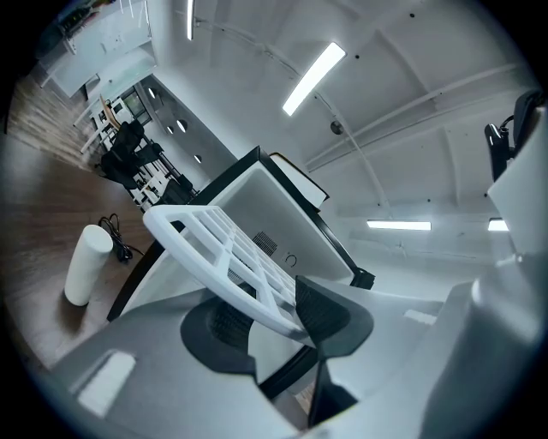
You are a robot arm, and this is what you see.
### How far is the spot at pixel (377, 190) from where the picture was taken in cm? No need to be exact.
217 cm.

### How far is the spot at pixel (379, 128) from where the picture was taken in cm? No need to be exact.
138 cm.

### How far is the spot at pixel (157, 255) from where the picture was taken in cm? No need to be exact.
15 cm.

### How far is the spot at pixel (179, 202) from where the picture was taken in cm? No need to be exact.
184 cm.

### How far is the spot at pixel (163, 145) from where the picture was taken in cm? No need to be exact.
276 cm.

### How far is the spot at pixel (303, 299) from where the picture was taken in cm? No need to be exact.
8 cm.

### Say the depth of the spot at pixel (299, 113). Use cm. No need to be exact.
214 cm.

